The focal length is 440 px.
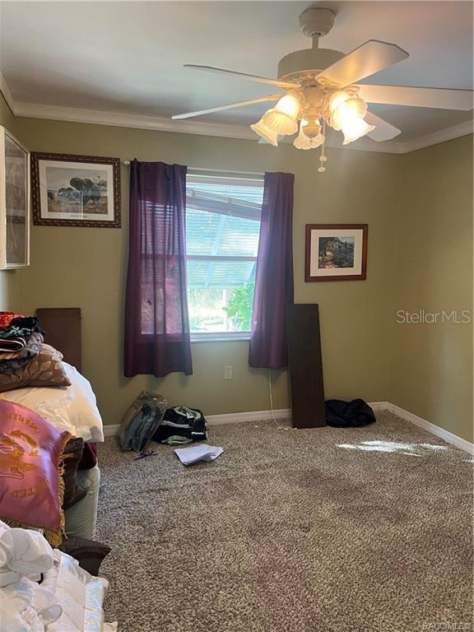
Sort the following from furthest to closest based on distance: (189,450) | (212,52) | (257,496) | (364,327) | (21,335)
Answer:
(364,327)
(189,450)
(257,496)
(212,52)
(21,335)

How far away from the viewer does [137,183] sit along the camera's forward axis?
10.6ft

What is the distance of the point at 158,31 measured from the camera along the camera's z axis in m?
1.99

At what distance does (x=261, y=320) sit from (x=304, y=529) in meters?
1.74

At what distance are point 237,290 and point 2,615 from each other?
3.09 metres

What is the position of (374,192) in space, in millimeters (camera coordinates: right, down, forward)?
(1226, -1102, 3912)

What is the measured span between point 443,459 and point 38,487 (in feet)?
9.28

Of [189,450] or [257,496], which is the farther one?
[189,450]

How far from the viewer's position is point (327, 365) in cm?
397

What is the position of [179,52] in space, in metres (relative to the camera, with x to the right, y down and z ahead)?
(-0.29, -1.32, 2.20)

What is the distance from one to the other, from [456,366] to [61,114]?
11.3 ft

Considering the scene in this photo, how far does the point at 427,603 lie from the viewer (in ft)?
5.91

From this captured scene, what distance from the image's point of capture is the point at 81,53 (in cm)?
221

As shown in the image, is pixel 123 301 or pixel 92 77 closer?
pixel 92 77

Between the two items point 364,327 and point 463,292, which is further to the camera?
point 364,327

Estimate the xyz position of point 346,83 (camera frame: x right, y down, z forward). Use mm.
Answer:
(412, -872, 1650)

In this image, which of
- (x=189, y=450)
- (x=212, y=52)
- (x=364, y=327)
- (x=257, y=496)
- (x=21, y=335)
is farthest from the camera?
(x=364, y=327)

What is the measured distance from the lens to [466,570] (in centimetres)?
199

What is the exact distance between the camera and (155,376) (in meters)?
3.49

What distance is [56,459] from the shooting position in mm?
1394

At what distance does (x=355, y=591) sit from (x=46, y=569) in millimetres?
1445

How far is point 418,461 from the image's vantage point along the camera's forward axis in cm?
309

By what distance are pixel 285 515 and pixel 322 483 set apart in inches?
17.5
